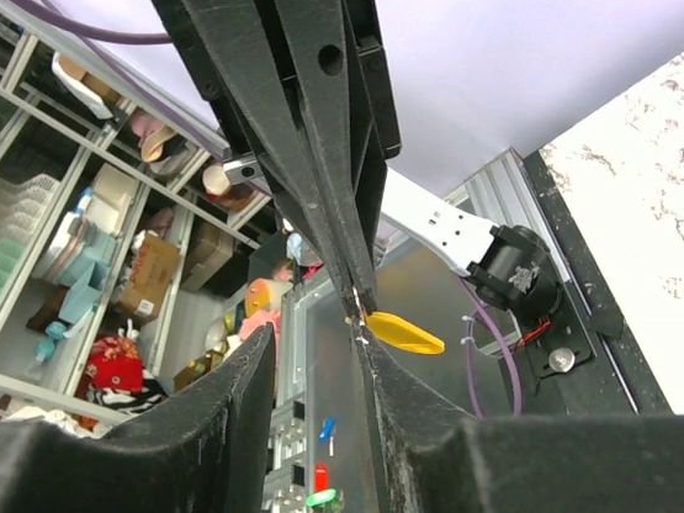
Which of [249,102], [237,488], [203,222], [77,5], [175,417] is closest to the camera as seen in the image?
[175,417]

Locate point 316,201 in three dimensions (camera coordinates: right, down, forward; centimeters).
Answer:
(-0.8, -1.8, 15.8)

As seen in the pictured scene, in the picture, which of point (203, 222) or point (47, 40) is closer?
point (47, 40)

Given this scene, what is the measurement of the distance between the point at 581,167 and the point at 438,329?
307mm

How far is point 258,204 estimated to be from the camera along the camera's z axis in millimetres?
2642

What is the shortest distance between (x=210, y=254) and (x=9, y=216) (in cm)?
99.8

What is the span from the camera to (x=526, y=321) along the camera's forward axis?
0.620m

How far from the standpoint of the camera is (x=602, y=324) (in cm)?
55.9

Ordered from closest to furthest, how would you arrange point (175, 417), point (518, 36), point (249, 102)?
point (175, 417), point (249, 102), point (518, 36)

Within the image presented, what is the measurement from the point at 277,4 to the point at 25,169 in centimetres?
274.1

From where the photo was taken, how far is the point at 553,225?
0.679 m

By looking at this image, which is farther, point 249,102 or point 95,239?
point 95,239

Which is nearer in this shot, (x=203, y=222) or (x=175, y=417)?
(x=175, y=417)

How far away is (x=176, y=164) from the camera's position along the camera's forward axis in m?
2.425

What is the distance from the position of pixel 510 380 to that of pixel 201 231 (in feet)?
7.933

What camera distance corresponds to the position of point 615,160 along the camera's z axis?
0.650 meters

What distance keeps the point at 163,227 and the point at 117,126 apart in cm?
68.4

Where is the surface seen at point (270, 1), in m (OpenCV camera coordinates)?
(-0.023, -0.081, 0.155)

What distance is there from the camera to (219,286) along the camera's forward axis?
303.4 centimetres

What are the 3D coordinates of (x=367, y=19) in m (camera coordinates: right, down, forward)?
(0.009, -0.087, 0.179)

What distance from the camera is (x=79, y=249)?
6.809 feet

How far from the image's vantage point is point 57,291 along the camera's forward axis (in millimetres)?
2192

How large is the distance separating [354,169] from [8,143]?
2553 mm
